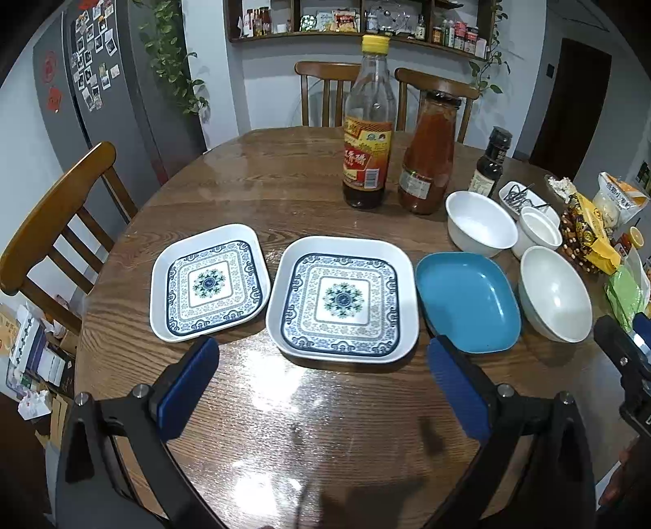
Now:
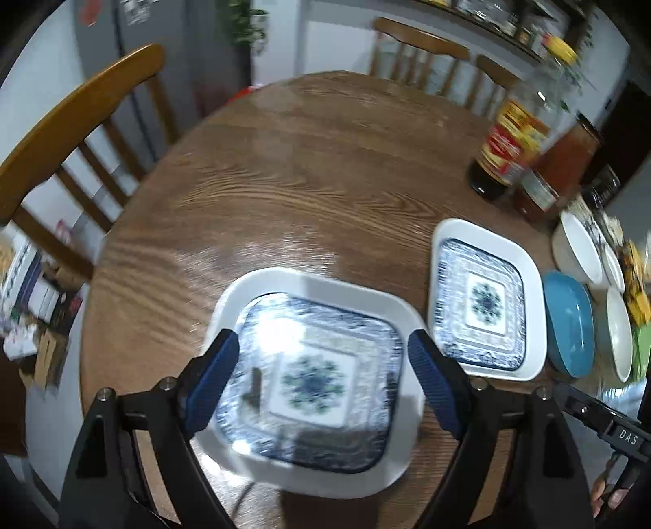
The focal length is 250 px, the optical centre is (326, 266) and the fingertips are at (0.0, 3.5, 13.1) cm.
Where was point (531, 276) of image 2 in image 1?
[401, 264]
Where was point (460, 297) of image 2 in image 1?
[312, 299]
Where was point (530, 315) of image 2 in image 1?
[403, 301]
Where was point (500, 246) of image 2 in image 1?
[363, 247]
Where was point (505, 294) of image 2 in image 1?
[369, 288]
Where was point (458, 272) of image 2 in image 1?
[312, 279]
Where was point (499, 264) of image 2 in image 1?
[363, 263]
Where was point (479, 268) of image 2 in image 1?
[337, 272]
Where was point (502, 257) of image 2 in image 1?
[368, 256]
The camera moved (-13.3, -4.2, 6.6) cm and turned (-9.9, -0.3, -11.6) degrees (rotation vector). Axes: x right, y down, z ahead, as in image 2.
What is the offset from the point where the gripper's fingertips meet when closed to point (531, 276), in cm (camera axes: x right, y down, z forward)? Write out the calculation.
Match in image 1: (401, 264)
Lens distortion: too large to triangulate
Depth ≈ 20.2 cm
Right of the camera ≈ 22.0 cm
Down from the camera ≈ 1.1 cm
From the fingertips = (right, down, depth) - fingertips = (22.0, 1.1, 20.2) - (0.0, 3.5, 13.1) = (22.0, -2.4, 7.1) cm
Between the fingers? no
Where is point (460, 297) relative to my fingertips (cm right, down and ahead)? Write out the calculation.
Match in image 1: (312, 299)
Lens distortion: too large to triangulate
Depth ≈ 19.7 cm
Right of the camera ≈ 11.8 cm
Down from the camera ≈ 2.8 cm
From the fingertips = (right, down, depth) - fingertips = (11.8, 2.8, 19.7) - (0.0, 3.5, 13.1) = (11.8, -0.7, 6.6) cm
Between the fingers? no
